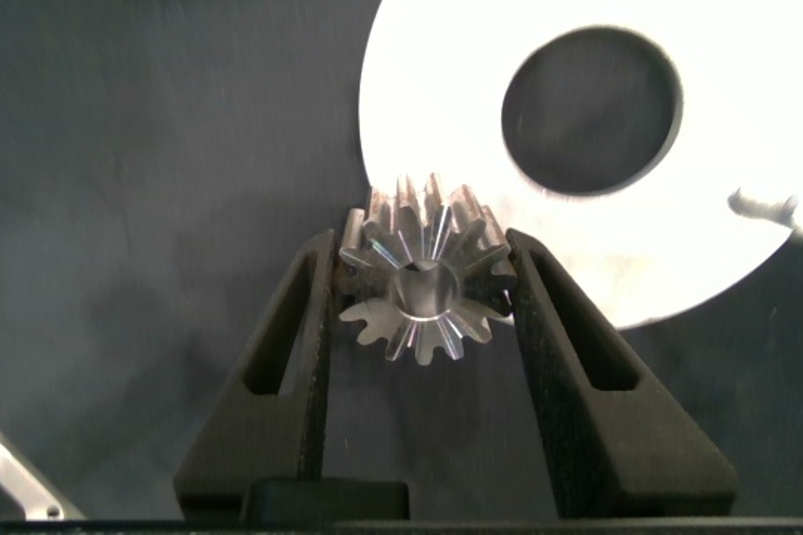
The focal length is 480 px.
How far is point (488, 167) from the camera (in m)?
0.149
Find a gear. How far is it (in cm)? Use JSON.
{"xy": [424, 247], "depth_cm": 10.7}
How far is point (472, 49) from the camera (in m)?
0.141
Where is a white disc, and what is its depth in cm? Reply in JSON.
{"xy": [653, 244], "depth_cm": 14.7}
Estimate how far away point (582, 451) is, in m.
0.074
